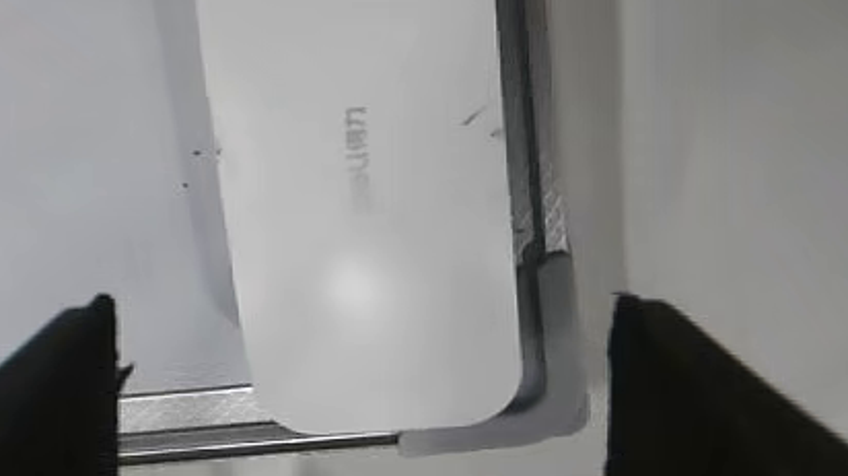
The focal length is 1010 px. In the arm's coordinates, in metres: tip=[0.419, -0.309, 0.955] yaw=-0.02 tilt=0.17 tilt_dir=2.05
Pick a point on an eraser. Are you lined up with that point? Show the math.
Eraser: pixel (352, 122)
Where the gripper would land: (385, 157)
Gap right in the picture ~ -0.007 m
Gap up in the picture ~ 0.007 m
Picture right, in the arm's axes = (cos(yaw), sin(yaw)) = (cos(-0.02), sin(-0.02)) = (1.000, -0.020)
Picture up, in the arm's axes = (-sin(yaw), cos(yaw)) = (0.020, 1.000)
Move = gap right * picture right + gap up * picture up = -0.007 * (1.000, -0.020) + 0.007 * (0.020, 1.000) = (-0.007, 0.007) m
Goal = tip + move = (0.419, -0.309) + (-0.007, 0.007) = (0.412, -0.302) m
Distance to move = sqrt((-0.007)**2 + 0.007**2) = 0.010 m
Lined up (within 0.02 m)? 0.010 < 0.02, so yes
